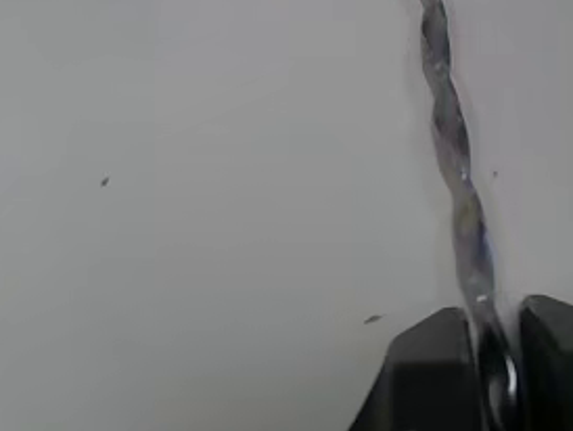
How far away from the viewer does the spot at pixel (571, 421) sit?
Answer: Roughly 3 inches from the viewpoint.
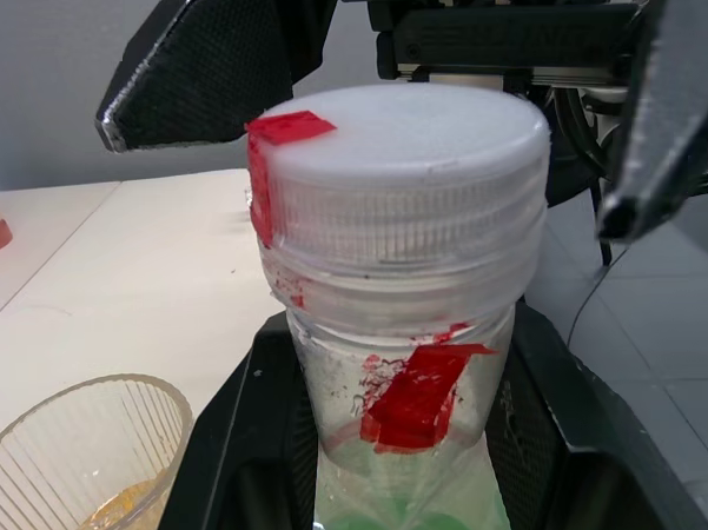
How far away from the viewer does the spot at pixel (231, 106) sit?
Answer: Roughly 3 inches from the viewpoint.
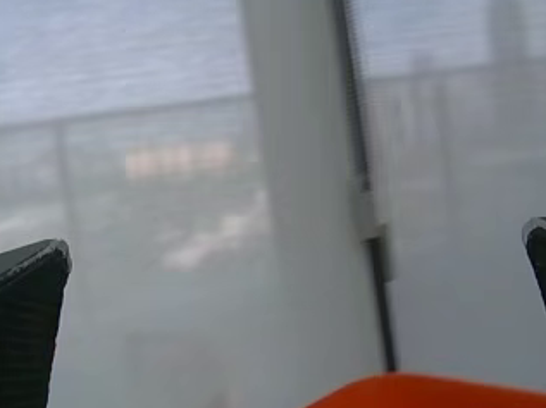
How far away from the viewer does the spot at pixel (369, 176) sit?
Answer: Roughly 32 inches from the viewpoint.
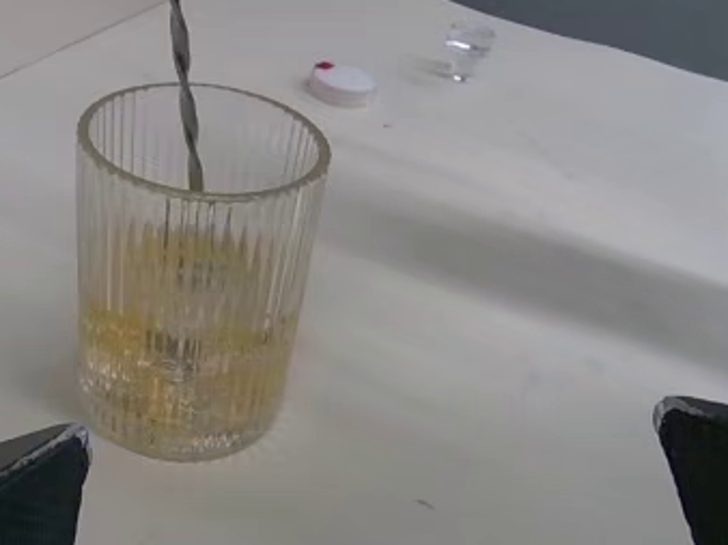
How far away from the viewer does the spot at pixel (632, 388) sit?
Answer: Roughly 13 inches from the viewpoint.
